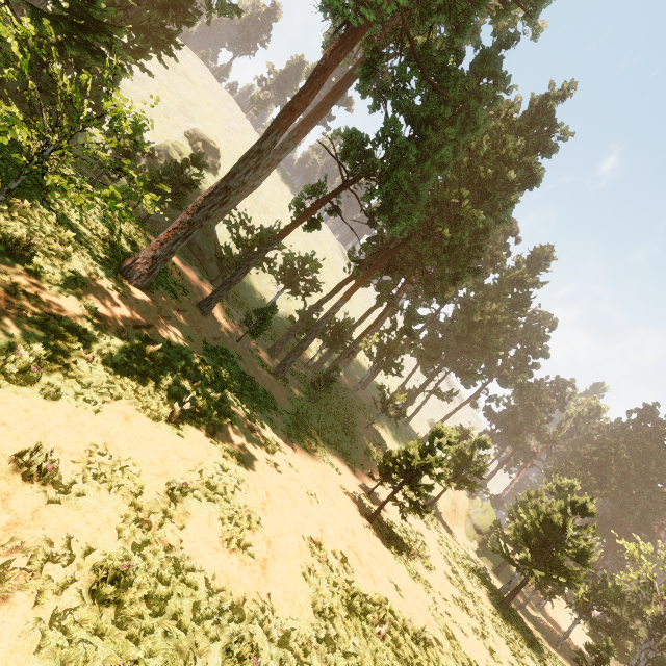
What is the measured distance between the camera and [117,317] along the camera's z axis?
11219 millimetres

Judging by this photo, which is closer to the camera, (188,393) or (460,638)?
(188,393)

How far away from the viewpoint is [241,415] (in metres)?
13.9

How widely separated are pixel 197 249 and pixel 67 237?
686 inches

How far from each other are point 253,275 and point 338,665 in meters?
42.8

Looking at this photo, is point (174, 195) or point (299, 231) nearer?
point (174, 195)

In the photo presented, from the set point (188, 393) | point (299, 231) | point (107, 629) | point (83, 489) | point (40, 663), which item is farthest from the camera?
point (299, 231)

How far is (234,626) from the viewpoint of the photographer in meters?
5.42

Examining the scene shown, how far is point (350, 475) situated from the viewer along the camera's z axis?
2167 centimetres

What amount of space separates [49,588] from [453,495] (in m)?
44.5

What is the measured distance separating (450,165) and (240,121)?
2830 inches

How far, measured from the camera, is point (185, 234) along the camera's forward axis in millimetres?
14180

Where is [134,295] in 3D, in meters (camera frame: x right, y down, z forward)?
(-7.94, -1.52, 13.34)

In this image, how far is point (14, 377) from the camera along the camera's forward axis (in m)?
6.55

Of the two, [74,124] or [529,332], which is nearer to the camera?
[74,124]

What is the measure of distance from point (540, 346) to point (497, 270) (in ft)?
60.8

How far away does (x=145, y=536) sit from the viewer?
218 inches

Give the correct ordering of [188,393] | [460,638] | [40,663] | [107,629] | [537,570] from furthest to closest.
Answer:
[537,570], [460,638], [188,393], [107,629], [40,663]

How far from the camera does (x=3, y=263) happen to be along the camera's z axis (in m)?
8.66

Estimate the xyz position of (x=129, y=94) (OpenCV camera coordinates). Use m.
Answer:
(-26.02, -30.55, 42.59)

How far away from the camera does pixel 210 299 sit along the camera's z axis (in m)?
19.2

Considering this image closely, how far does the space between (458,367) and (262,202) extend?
4319 centimetres

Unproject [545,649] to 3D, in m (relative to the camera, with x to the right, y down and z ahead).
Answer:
(14.07, 20.95, 22.02)
